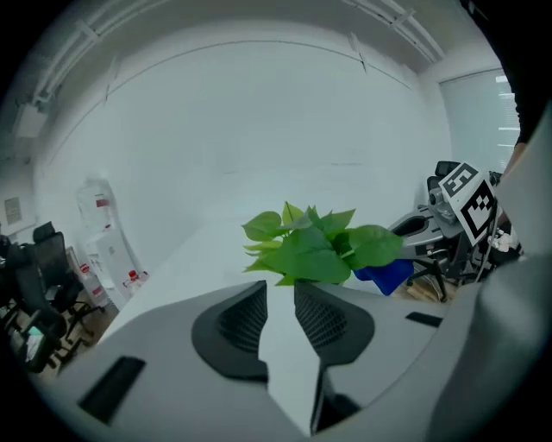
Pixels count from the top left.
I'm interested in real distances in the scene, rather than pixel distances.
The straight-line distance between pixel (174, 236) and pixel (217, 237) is 16.3 inches.
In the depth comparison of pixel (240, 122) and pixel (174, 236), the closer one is pixel (240, 122).
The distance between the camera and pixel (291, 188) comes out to 36.1 inches.
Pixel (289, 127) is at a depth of 31.4 inches.
